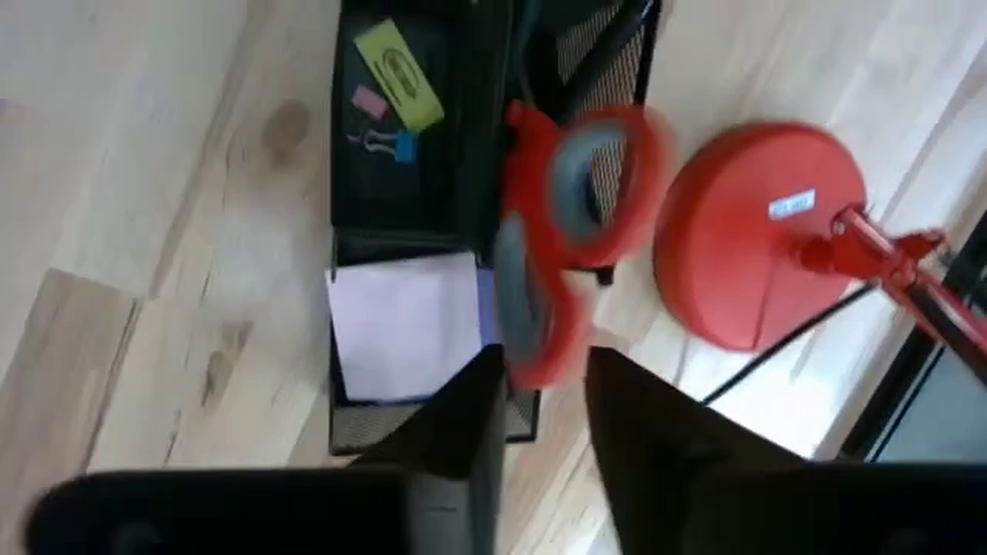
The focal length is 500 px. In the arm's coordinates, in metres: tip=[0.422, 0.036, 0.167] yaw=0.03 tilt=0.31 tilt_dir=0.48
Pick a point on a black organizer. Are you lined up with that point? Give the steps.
Black organizer: pixel (412, 210)
Where the gripper would land: (437, 246)
Offset right in the picture ≈ -0.011 m
Offset up in the picture ≈ 0.018 m
Picture right, in the arm's axes = (cos(yaw), sin(yaw)) = (cos(0.03), sin(0.03)) = (1.000, 0.030)
Picture up, in the arm's axes = (-sin(yaw), cos(yaw)) = (-0.030, 1.000)
Move = offset right × picture right + offset up × picture up = -0.011 × (1.000, 0.030) + 0.018 × (-0.030, 1.000) = (-0.012, 0.018) m
New position = tip + move = (0.422, 0.036) + (-0.012, 0.018) = (0.410, 0.054) m
Distance to move = √((-0.012)² + 0.018²) = 0.022 m
Lined up (within 0.02 m)? 0.022 ≥ 0.02, so no
